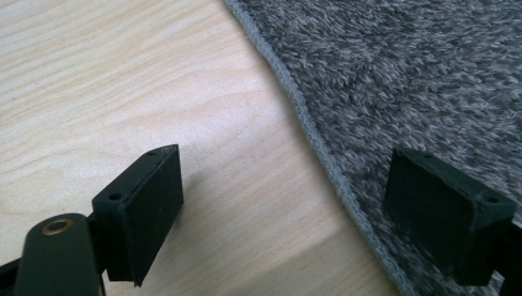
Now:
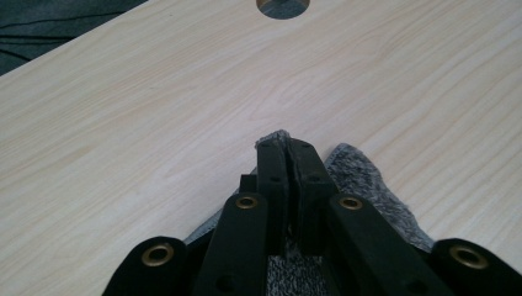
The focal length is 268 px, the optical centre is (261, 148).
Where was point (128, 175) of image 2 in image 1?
out of view
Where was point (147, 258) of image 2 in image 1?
on the gripper
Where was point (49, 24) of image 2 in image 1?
out of view
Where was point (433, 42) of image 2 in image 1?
out of view
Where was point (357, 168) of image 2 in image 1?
out of view
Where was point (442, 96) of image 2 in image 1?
out of view
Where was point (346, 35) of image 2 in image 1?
out of view
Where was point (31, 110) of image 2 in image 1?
out of view
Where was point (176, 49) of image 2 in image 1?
out of view
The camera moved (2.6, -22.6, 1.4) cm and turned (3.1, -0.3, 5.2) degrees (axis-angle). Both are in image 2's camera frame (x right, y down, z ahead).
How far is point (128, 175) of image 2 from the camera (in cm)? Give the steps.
Match in image 1: out of view, so can't triangulate
Depth ≈ 19.1 cm
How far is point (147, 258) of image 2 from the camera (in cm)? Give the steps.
Match in image 1: it moves with the camera, so can't triangulate
Depth ≈ 6.0 cm
